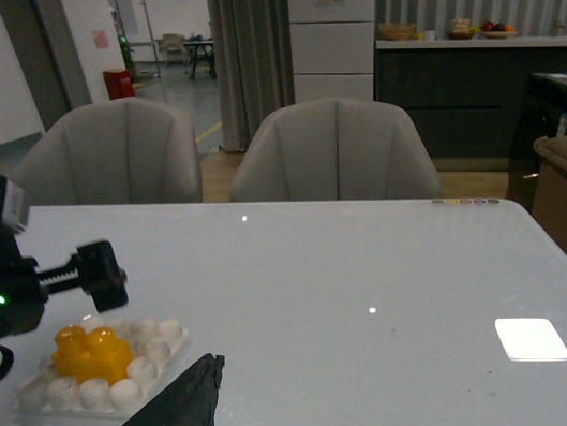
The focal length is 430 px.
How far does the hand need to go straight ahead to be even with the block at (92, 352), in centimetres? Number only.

24

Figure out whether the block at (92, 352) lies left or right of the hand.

left

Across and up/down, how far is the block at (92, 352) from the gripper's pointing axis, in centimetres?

25 left, then 21 down

